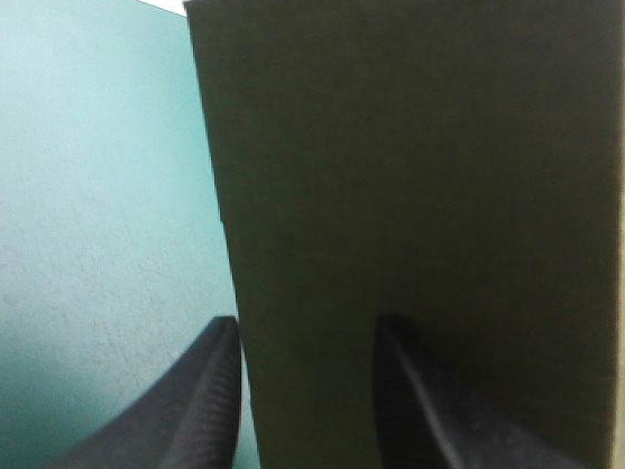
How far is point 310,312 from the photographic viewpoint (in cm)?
13.1

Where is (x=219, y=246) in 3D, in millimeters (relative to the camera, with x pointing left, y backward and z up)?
(97, -579, -12)

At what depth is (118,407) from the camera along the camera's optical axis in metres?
0.41

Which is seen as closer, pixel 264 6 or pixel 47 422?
pixel 264 6

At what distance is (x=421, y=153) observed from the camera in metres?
0.10

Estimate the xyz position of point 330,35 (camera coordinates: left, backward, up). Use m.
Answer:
(-0.003, -0.104, 0.038)

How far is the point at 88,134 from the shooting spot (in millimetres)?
506

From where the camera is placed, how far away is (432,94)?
9.6 centimetres

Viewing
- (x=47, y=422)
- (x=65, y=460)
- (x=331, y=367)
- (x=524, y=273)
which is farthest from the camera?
(x=47, y=422)

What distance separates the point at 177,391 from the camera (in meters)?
0.09

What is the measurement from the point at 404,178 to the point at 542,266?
28mm

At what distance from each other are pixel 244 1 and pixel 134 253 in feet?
1.32

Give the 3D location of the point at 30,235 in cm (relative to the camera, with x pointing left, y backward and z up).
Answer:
(21.0, -41.5, 0.0)

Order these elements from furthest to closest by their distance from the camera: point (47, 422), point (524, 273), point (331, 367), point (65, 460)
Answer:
1. point (47, 422)
2. point (331, 367)
3. point (524, 273)
4. point (65, 460)

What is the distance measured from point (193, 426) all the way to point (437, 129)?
0.06 m

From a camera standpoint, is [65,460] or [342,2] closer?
[65,460]

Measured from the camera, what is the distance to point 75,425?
378mm

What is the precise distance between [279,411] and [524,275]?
81 mm

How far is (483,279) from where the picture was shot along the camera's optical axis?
0.10 metres

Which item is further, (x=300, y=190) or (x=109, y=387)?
(x=109, y=387)

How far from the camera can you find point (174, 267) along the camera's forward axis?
51.5 centimetres

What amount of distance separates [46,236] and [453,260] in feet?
1.29

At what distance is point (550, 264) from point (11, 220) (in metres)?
0.41
